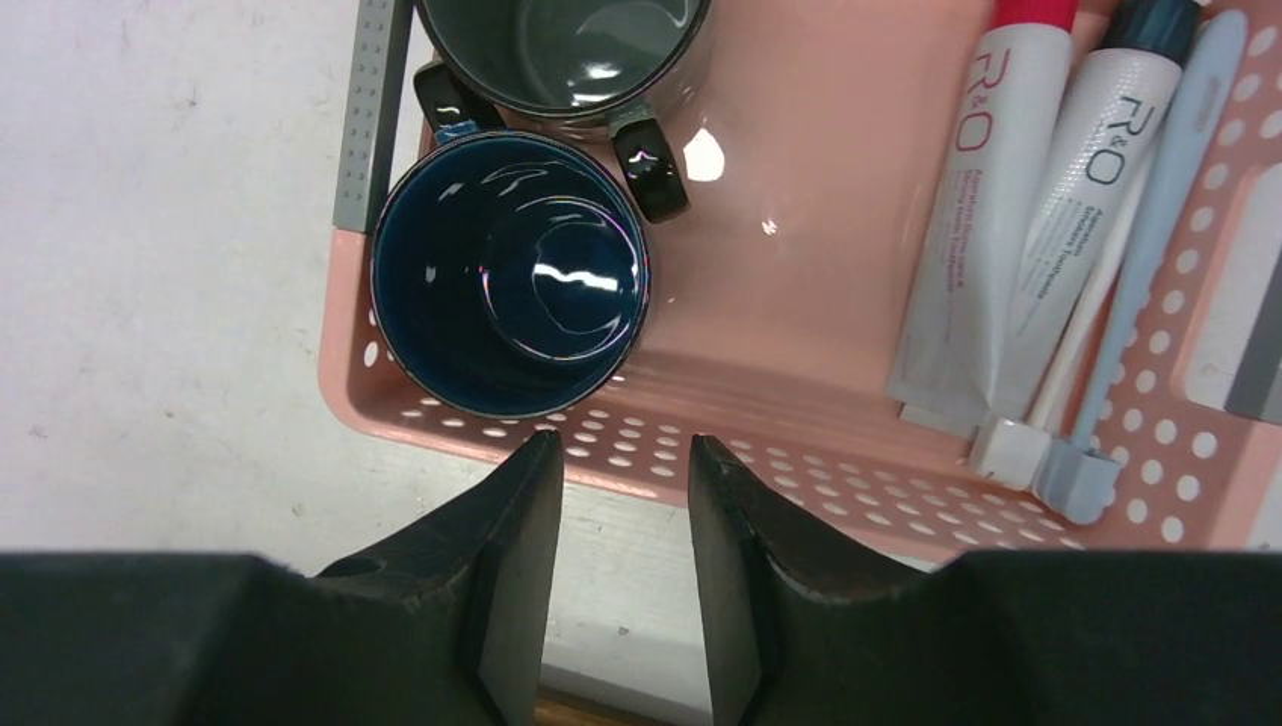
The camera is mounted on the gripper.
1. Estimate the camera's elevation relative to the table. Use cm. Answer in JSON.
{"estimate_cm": 28.6}
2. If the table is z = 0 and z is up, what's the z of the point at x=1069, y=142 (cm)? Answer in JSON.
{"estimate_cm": 2.8}
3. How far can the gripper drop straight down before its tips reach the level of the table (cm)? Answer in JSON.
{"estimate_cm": 14.2}
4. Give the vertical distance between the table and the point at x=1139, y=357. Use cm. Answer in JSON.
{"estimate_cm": 3.6}
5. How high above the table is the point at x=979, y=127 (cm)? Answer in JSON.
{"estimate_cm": 2.8}
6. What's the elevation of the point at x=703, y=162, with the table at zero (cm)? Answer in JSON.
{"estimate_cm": 0.0}
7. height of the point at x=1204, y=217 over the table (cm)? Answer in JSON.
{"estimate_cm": 4.0}
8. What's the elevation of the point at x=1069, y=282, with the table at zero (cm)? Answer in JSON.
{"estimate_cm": 2.3}
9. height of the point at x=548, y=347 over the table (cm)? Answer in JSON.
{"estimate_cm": 2.1}
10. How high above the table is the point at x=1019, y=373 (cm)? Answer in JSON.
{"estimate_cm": 1.5}
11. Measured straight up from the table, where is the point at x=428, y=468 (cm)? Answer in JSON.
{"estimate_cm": 0.0}
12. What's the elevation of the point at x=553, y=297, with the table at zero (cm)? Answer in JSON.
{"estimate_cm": 1.8}
